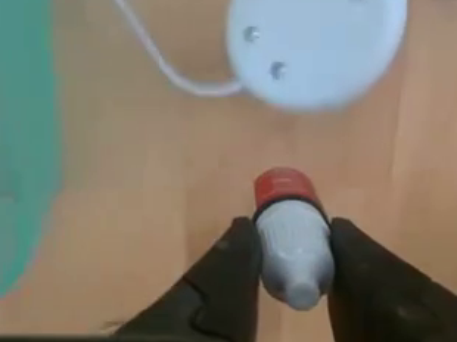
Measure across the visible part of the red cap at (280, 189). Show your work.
Actual span ≈ 1.5 cm
Edges: (254, 190), (312, 188)
Span in the image = √((312 − 254)² + (190 − 188)²) = 58 px
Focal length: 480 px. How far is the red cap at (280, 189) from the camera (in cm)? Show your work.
Distance from the camera = focal length × actual span / span in the image = 480 × 1.5 / 58 = 12.4 cm
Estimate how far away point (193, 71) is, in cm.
20.3
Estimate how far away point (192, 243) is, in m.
0.227
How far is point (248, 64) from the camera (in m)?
0.185
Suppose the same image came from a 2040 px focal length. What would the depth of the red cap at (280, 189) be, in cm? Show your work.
Distance from the camera = focal length × actual span / span in the image = 2040 × 1.5 / 58 = 52.8 cm
